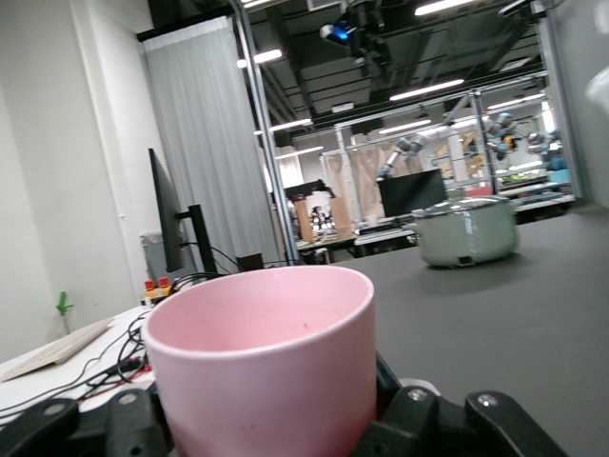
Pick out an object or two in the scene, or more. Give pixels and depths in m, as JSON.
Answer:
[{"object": "cup", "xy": [262, 362], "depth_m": 0.081}]

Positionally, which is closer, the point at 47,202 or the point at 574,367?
the point at 574,367

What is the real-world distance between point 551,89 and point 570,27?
0.24 m

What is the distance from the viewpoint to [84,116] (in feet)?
7.79

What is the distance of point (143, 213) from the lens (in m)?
2.44

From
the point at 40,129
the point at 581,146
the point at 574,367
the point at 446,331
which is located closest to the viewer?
the point at 574,367

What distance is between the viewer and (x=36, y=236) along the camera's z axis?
246.0 centimetres

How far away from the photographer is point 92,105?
236.2 centimetres

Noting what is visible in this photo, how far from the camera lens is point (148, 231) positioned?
247.3cm

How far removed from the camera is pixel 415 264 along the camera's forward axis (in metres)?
1.11

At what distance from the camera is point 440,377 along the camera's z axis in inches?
15.15

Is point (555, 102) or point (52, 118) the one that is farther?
point (52, 118)

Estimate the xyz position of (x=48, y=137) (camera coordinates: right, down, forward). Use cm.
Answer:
(-172.3, -62.9, 242.5)

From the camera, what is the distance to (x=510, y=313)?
51.9cm

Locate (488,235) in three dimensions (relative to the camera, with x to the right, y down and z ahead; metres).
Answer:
(0.426, 0.008, 0.864)

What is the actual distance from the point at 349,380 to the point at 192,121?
302.4cm

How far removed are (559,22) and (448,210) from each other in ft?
3.31

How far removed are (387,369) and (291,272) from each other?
51 millimetres
